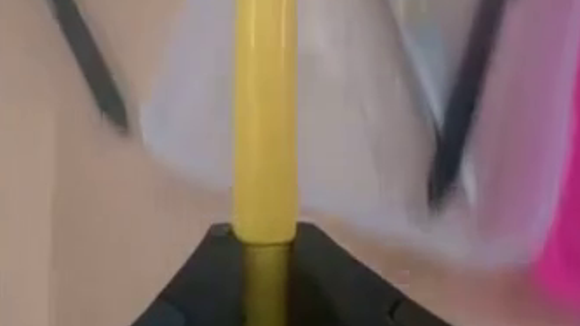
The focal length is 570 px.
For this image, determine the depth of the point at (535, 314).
About 207 mm
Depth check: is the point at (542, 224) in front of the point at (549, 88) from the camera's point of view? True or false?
True
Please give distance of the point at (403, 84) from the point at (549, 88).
About 50 mm
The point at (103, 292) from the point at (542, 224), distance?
About 143 mm
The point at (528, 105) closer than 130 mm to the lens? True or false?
False
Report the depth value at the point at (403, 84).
About 229 mm
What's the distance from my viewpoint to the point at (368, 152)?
About 218 mm
